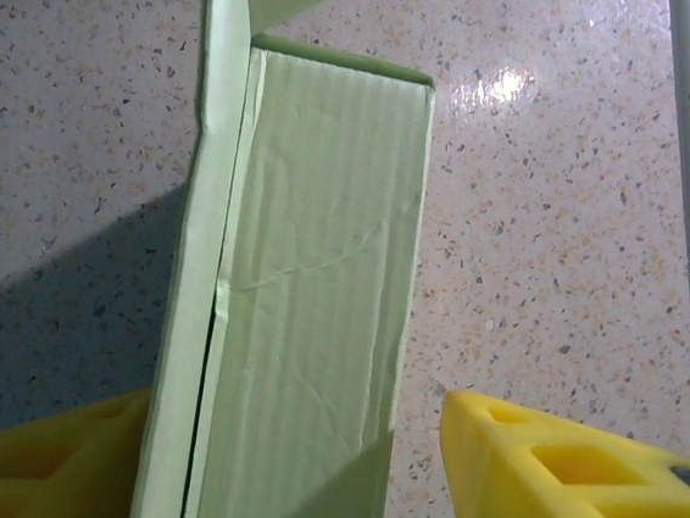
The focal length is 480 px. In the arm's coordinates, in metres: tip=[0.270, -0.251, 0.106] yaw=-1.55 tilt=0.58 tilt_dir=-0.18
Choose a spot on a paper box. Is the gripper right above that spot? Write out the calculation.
Paper box: at (326, 269)
Spot straight below the gripper: (306, 417)
Error right in the picture ≈ 0.003 m
Error up in the picture ≈ 0.028 m
Picture right, in the arm's axes = (cos(yaw), sin(yaw)) = (cos(-1.55), sin(-1.55)) = (0.021, -1.000)
Picture up, in the arm's axes = (-sin(yaw), cos(yaw)) = (1.000, 0.021)
Move = error right × picture right + error up × picture up = 0.003 × (0.021, -1.000) + 0.028 × (1.000, 0.021) = (0.028, -0.002) m
Target = tip + move = (0.270, -0.251) + (0.028, -0.002) = (0.298, -0.253) m
Distance to move = √(0.028² + (-0.002)²) = 0.028 m
Lined up (within 0.02 m)? 0.028 ≥ 0.02, so no
